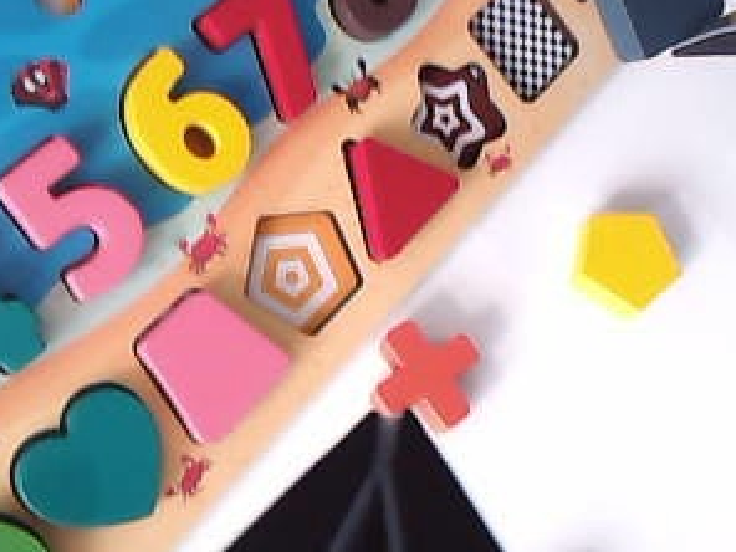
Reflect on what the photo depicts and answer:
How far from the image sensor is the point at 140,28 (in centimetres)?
31.2

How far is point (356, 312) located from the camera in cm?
33.2

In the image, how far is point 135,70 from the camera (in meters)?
0.310

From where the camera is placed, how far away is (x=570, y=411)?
0.345m

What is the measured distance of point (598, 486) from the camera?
338mm

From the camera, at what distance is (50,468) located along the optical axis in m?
0.286

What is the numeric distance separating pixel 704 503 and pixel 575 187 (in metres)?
0.110

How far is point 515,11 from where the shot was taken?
14.49 inches

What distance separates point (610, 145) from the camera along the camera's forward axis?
0.379 m

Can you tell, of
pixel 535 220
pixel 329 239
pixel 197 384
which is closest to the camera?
pixel 197 384

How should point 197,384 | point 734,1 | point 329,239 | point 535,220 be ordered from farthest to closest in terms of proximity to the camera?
point 734,1 > point 535,220 > point 329,239 > point 197,384

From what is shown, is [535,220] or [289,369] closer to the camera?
[289,369]

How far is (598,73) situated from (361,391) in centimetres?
14.0

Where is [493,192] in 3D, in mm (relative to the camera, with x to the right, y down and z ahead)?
(40, -27, 356)

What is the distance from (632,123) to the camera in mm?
384

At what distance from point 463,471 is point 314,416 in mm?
47

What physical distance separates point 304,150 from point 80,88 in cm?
6.4

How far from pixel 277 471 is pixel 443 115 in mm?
121

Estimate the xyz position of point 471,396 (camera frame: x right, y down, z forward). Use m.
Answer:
(0.031, 0.037, 0.339)

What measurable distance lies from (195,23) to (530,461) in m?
0.160

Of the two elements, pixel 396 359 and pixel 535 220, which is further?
pixel 535 220

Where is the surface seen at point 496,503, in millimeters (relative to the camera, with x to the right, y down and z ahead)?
(38, 67, 330)

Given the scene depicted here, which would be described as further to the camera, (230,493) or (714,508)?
(714,508)
